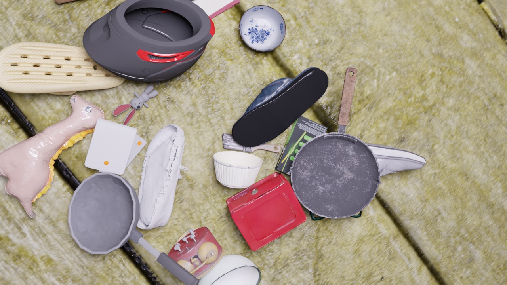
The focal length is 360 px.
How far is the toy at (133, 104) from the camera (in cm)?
85.4
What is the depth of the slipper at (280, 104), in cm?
88.7
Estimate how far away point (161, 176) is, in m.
0.806
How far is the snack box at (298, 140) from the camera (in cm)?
91.6
